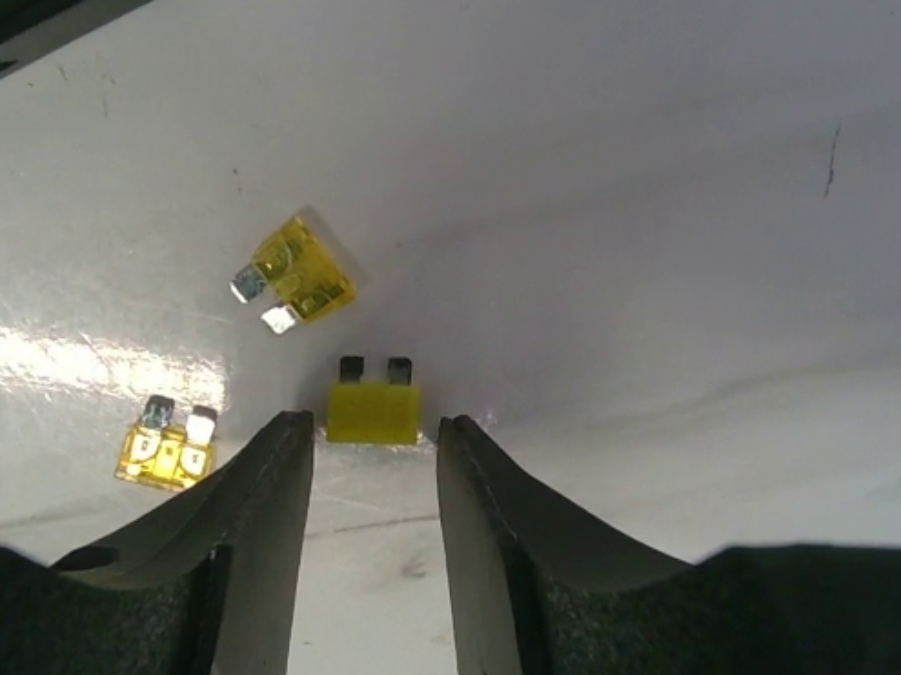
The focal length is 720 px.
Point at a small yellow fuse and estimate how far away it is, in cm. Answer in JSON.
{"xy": [292, 264], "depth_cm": 13.6}
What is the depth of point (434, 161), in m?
0.132
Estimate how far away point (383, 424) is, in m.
0.148
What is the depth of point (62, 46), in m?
0.119
